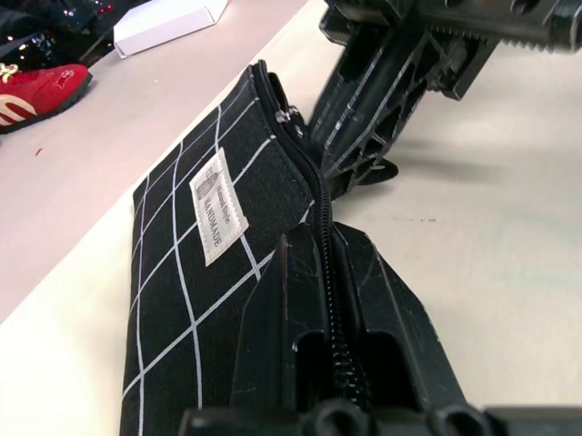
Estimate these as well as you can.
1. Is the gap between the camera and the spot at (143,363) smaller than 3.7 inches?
No
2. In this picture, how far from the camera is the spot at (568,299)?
4.6 inches
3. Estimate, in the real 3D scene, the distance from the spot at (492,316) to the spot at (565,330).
0.8 inches
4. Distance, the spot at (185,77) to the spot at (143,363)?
13.3 inches
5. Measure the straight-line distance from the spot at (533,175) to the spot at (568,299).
2.3 inches
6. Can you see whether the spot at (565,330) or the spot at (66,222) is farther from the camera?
The spot at (66,222)
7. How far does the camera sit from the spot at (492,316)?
4.7 inches
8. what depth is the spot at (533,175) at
6.0 inches
